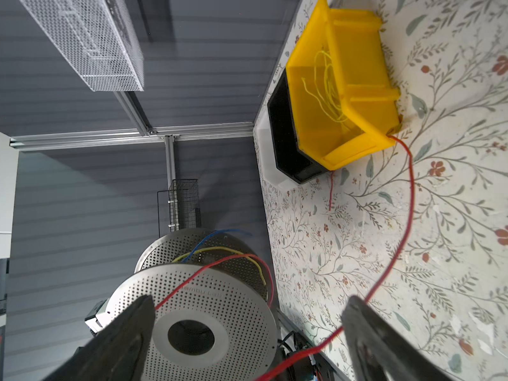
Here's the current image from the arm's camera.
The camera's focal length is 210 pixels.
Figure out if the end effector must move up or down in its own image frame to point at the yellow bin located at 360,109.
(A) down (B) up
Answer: (B) up
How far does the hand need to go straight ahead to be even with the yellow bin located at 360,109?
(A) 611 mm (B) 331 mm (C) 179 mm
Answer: (C) 179 mm
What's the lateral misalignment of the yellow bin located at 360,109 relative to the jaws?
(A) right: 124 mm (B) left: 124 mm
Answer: (A) right: 124 mm
